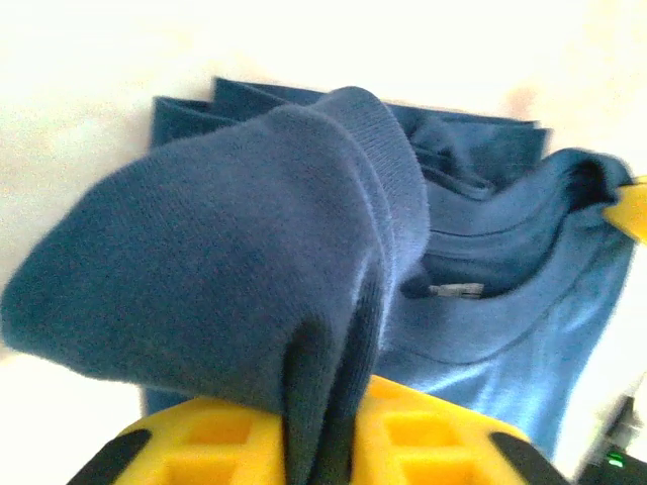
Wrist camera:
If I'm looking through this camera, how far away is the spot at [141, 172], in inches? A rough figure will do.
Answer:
3
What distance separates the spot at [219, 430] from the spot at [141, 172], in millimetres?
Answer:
49
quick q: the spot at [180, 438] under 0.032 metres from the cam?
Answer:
nope
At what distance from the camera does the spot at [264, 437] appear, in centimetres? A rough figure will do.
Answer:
6
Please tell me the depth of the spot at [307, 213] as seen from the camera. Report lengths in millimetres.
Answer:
70
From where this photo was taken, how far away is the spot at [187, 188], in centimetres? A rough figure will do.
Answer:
7
